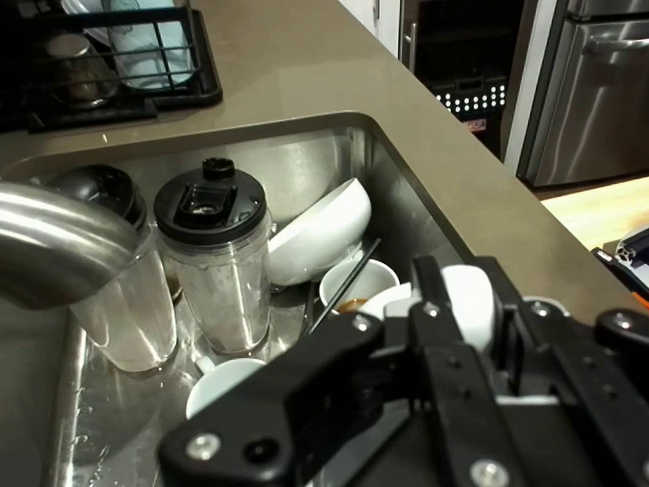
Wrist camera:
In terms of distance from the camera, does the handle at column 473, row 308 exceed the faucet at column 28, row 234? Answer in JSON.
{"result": false}
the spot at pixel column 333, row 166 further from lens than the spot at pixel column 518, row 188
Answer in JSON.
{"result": true}
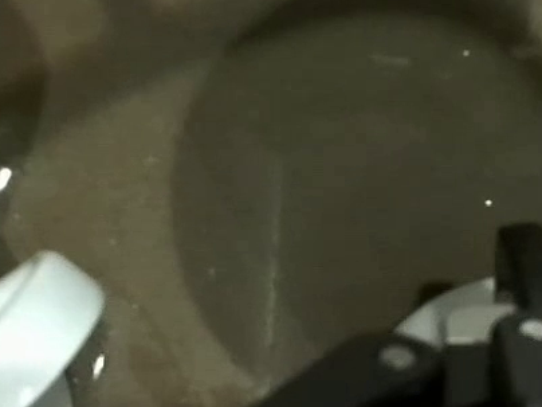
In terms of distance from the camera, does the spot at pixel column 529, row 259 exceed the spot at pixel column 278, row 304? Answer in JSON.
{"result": false}
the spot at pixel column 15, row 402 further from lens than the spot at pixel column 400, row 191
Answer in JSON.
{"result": false}
